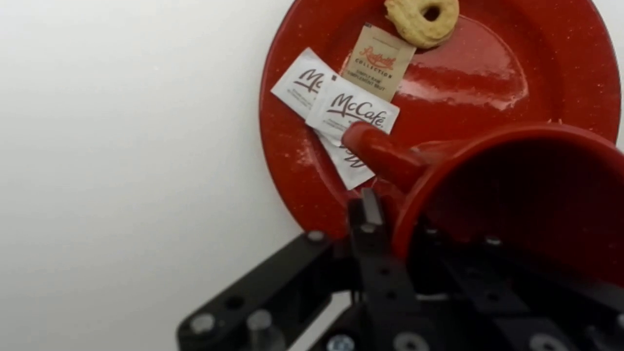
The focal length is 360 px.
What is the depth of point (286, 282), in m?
0.098
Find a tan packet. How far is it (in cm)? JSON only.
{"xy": [378, 64], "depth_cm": 26.6}
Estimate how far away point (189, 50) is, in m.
0.267
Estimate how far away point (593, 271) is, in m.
0.146
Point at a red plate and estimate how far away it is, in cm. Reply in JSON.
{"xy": [287, 165], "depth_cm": 26.1}
